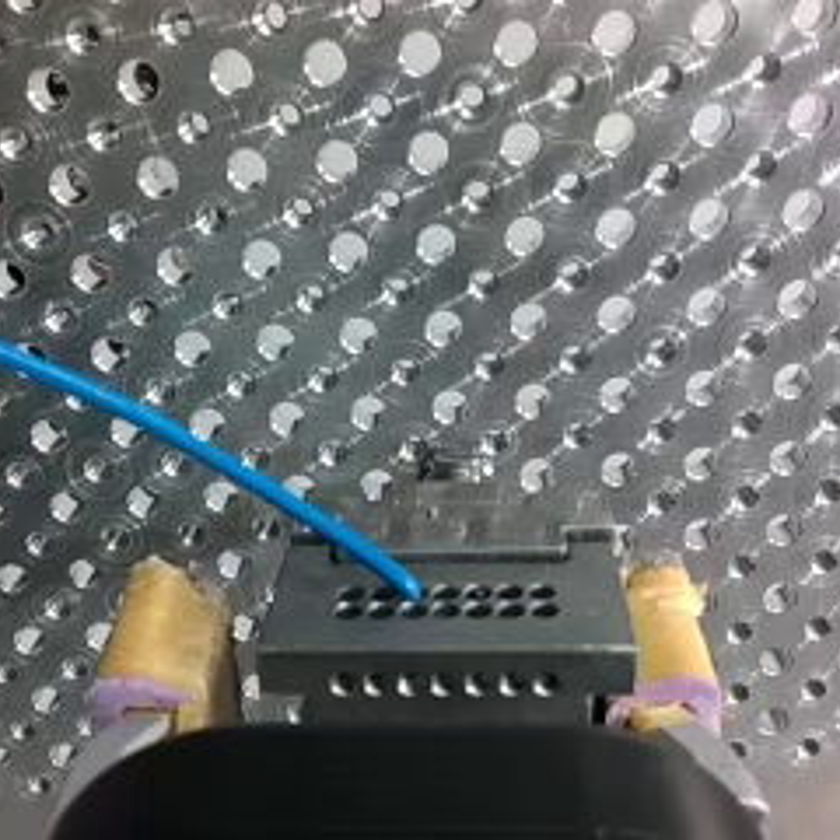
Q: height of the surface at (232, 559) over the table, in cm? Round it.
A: 0 cm.
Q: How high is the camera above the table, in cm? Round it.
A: 23 cm.
